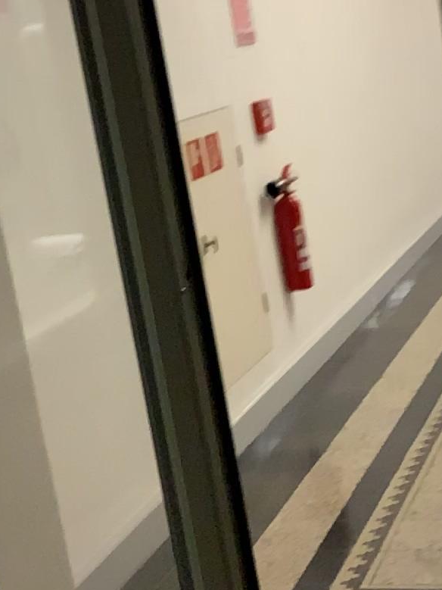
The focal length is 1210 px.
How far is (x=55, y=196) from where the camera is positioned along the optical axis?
5.50 feet

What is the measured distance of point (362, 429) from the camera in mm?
4357

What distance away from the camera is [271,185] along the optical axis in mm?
4895

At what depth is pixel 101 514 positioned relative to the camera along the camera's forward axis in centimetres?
341

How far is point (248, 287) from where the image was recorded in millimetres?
4715

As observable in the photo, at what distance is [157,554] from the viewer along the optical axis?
5.85 ft

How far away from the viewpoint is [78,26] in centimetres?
163

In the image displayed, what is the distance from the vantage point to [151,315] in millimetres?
1723

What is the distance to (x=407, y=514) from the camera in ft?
11.7
